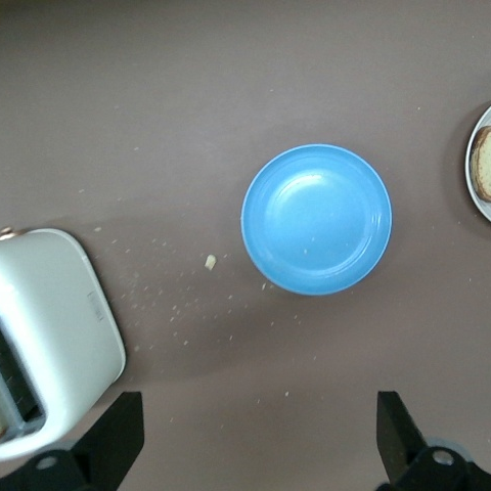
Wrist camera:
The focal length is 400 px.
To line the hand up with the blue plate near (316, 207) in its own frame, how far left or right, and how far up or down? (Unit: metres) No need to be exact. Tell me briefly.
The gripper should go 0.05 meters right and 0.09 meters up.

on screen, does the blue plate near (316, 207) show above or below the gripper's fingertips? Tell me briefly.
The blue plate near (316, 207) appears above the gripper's fingertips in the picture.

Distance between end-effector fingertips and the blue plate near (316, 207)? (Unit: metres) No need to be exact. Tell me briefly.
Around 0.39 meters to the blue plate.

